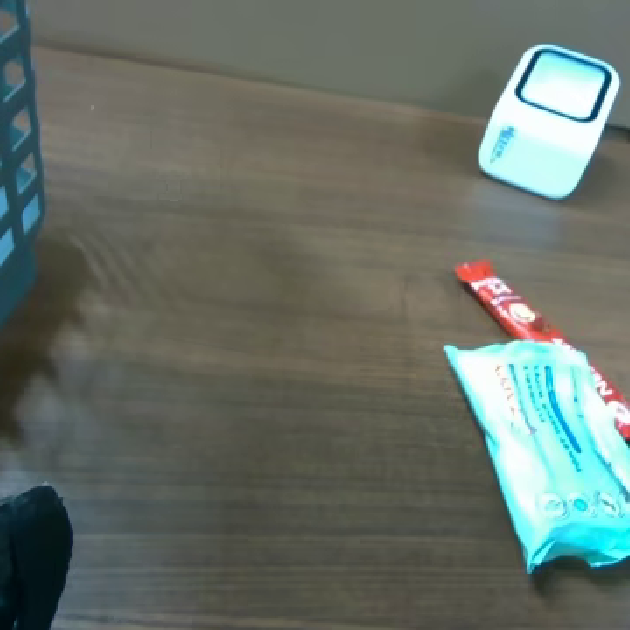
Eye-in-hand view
> Distance of the pale blue packet from the lens, in meters?
About 0.253 metres
> What depth does the camera see the red stick pack at, in meters?
About 0.352 metres
> How long is the pale blue packet physically, in meters?
About 0.115 metres
